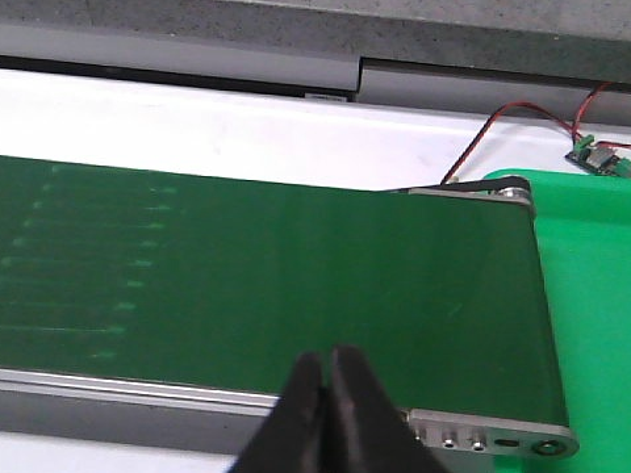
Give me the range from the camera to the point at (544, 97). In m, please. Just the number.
0.560
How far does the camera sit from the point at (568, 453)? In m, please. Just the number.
0.310
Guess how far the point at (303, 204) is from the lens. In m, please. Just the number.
0.397
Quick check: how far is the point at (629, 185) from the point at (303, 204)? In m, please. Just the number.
0.250
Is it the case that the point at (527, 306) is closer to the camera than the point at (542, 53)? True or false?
True.
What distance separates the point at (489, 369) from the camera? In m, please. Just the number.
0.324
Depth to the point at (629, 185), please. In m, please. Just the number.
0.474
